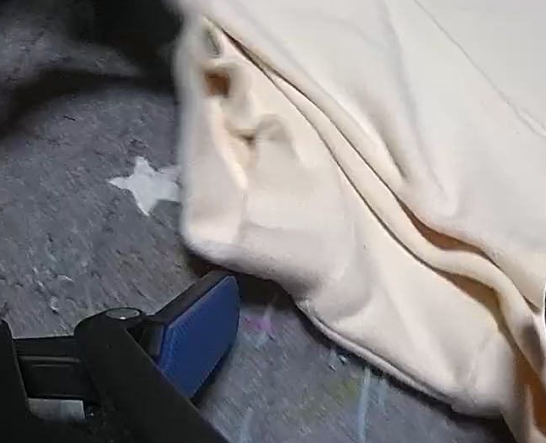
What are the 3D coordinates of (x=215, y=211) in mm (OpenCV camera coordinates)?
(-17, -3, 183)

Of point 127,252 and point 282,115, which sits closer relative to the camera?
point 127,252

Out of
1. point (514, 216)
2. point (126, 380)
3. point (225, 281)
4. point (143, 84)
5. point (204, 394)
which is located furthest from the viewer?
point (143, 84)

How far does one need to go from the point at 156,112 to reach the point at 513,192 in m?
0.128

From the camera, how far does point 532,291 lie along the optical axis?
0.180m

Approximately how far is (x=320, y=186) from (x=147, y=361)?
0.122m

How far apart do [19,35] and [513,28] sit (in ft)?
0.804

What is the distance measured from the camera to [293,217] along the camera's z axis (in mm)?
186

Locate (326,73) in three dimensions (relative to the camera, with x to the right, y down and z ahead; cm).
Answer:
(1.9, -5.3, 22.2)

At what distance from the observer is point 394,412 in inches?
6.81

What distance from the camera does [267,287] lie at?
0.190 metres

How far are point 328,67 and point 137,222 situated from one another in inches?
3.53

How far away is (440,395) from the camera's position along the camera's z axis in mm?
173

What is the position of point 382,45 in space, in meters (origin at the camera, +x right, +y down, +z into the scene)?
(0.042, -0.070, 0.239)

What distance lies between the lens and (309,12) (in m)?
0.240

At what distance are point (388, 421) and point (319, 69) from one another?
0.408 ft

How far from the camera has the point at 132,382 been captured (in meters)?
0.077

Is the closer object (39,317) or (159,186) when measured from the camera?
(39,317)

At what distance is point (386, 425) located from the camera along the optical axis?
0.557ft

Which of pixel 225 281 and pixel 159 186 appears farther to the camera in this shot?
pixel 159 186

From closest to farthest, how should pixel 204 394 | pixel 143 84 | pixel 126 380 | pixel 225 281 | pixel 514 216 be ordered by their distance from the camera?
pixel 126 380 < pixel 225 281 < pixel 204 394 < pixel 514 216 < pixel 143 84

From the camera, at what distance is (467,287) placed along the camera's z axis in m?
0.187
